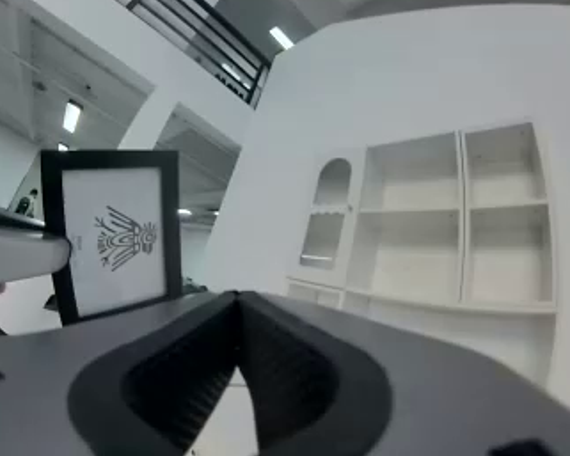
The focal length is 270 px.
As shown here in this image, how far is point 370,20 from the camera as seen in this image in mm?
1877

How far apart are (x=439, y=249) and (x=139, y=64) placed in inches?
90.53

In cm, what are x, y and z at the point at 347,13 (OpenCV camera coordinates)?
(133.8, -392.4, 398.0)

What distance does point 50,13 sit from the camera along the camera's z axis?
40.81 inches

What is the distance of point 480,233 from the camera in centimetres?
94.2

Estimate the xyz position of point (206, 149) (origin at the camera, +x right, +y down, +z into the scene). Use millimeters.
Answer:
(-969, -954, 3118)

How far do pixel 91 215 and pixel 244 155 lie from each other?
90.90 inches

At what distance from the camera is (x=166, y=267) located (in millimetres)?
235

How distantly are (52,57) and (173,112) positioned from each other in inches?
70.23

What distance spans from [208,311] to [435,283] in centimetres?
116.3

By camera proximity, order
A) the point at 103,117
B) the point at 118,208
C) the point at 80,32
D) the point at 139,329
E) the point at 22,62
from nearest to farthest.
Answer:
the point at 139,329 < the point at 118,208 < the point at 80,32 < the point at 22,62 < the point at 103,117

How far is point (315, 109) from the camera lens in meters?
1.942

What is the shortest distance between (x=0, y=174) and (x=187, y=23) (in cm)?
566.6

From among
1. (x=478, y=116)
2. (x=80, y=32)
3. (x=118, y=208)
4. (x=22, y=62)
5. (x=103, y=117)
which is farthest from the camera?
(x=103, y=117)

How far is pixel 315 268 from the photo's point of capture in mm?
1141

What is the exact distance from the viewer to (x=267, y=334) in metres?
0.097

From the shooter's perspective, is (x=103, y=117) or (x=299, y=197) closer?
(x=299, y=197)

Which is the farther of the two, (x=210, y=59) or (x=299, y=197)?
(x=210, y=59)

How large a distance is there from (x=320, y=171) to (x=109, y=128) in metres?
3.326

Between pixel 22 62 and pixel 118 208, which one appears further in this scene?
pixel 22 62

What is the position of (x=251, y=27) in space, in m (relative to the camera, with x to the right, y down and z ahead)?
(-0.510, -3.512, 3.815)

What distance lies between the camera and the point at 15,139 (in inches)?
157.50

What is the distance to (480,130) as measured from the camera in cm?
86.5
